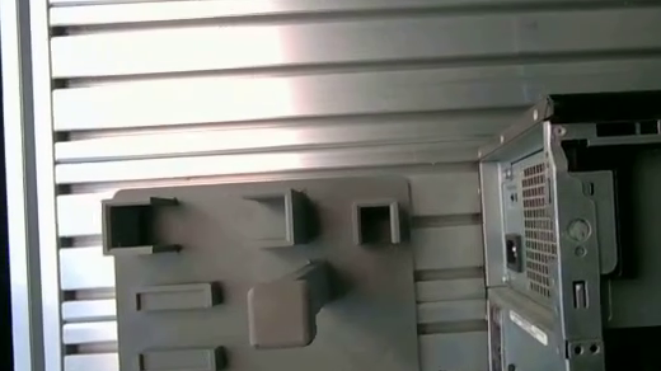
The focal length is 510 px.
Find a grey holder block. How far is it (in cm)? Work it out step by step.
Location: (285, 305)
Edges: (288, 276), (288, 347)
Apparent size = 347 − 276 = 71 px
Actual size ≈ 3.2 cm
Depth = focal length × actual size / apparent size = 510 × 3.2 / 71 = 23.0 cm
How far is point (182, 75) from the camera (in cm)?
37.7
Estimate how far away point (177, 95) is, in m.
0.38
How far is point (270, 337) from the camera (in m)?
0.23
